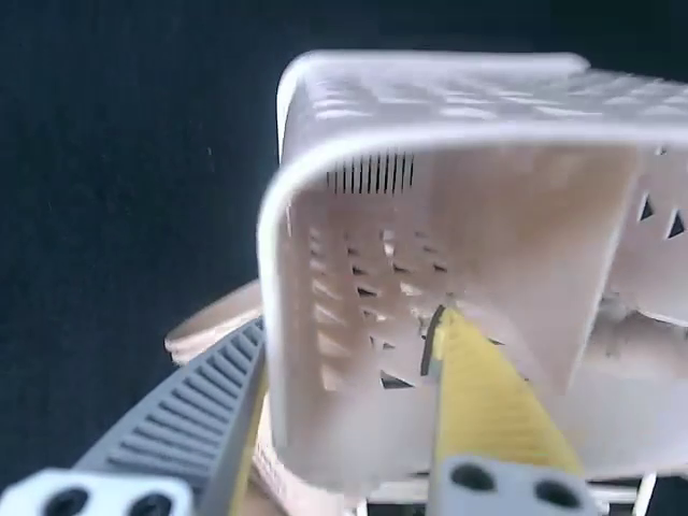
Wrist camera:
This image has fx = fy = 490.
(1) What's the depth of the spot at 111,220 in this frame? Reply in plain English.
Solution: Judging by eye, the spot at 111,220 is 23.8 centimetres from the camera.
(2) Give the depth of the spot at 77,262 relative to the camera. Reply in plain English.
Solution: The range from the camera to the spot at 77,262 is 24.0 centimetres.
(3) Estimate the distance from the camera to the spot at 209,109. Reply in plain English.
Solution: In camera coordinates, the spot at 209,109 has a depth of 23.5 centimetres.
(4) From the viewpoint of this shot, is the spot at 163,212 under 11 centimetres away? Write 1 for yes and 0 for no.
Solution: 0
(5) What's the depth to the spot at 167,40? Reply in plain English.
Solution: The distance between the lens and the spot at 167,40 is 23.0 centimetres.
(6) Guess how far the spot at 124,358 is from the lens. Reply in plain English.
Solution: The spot at 124,358 sits 24.5 centimetres from the camera.
(7) Looking at this photo, what's the depth of the spot at 515,39? Reply in plain English.
Solution: Seen from the camera, the spot at 515,39 lies at a depth of 23.8 centimetres.
